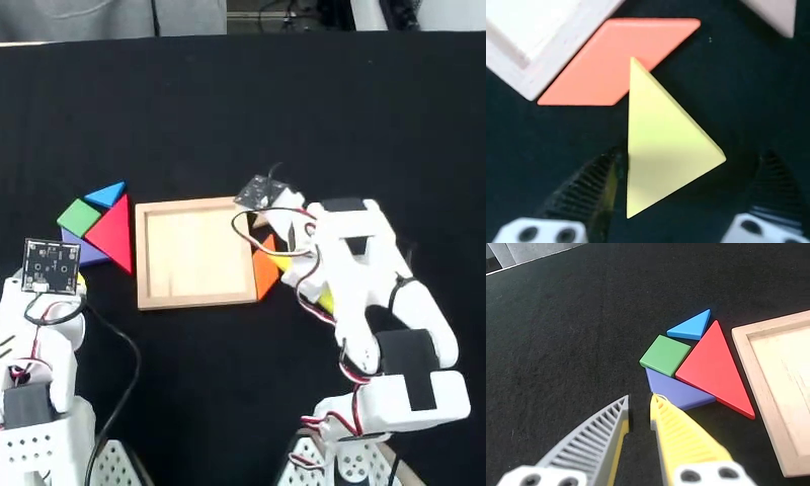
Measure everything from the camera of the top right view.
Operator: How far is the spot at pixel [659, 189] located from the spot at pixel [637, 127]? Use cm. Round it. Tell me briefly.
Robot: About 4 cm apart.
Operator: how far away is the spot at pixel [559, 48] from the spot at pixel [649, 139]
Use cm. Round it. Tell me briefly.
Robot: Straight line: 5 cm.
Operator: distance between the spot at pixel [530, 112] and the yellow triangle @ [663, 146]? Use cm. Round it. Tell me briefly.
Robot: approx 7 cm
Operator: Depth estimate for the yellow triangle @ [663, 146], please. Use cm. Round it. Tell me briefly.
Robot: Close to 11 cm.
